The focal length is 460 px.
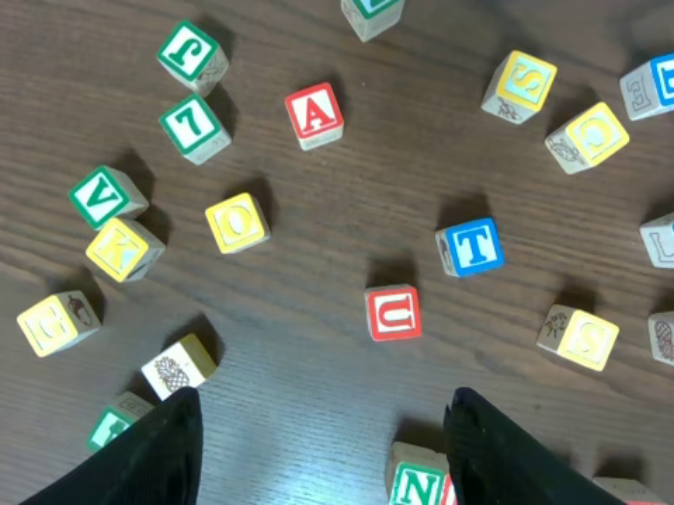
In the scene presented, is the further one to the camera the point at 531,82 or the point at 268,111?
the point at 268,111

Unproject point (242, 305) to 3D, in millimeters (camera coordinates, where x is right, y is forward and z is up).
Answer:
(-65, 309, -36)

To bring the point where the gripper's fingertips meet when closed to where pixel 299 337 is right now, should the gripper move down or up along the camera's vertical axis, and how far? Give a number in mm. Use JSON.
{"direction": "down", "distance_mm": 24}

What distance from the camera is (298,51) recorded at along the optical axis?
309mm

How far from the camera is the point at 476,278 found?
310 millimetres

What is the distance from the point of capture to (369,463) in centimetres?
30.9

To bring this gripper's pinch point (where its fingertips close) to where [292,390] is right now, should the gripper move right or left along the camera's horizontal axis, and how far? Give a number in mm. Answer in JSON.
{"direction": "left", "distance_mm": 26}

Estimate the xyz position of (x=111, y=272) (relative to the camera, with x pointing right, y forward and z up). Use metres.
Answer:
(-0.140, 0.278, -0.013)

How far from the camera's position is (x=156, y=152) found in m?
0.308

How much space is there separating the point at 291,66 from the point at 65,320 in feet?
0.725

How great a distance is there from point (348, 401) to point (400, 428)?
0.039m

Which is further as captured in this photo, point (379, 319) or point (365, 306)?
point (365, 306)

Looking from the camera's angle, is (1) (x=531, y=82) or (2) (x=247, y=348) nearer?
(1) (x=531, y=82)

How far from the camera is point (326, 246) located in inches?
12.18

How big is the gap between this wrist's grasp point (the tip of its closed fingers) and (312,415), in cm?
22.8

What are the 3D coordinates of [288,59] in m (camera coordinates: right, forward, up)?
(-0.033, 0.309, 0.132)

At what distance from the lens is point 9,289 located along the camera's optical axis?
307 mm

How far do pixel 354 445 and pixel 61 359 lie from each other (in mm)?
211

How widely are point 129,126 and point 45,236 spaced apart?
9.6cm

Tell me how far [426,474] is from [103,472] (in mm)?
255

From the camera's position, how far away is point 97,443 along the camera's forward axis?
0.913ft

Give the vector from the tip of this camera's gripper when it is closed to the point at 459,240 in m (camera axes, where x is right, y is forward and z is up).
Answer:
(0.079, 0.184, 0.041)

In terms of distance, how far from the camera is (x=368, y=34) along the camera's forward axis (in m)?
0.302

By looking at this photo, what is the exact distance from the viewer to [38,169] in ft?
1.008

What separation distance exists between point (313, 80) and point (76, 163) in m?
0.173
